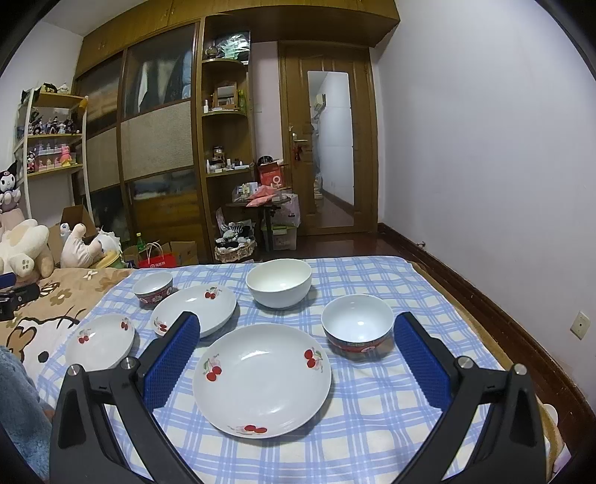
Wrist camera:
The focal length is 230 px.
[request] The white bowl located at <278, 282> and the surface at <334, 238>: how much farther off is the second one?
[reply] 5.6 feet.
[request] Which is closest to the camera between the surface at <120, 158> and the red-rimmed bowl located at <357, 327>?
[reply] The red-rimmed bowl located at <357, 327>.
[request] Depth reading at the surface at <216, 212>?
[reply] 5.2 feet.
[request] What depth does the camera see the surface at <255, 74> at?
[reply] 5.5 feet.
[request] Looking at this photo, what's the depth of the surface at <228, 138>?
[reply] 5.1 feet.
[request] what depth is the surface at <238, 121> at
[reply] 5.0 feet.
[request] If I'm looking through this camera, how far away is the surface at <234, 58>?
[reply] 4.3 feet.
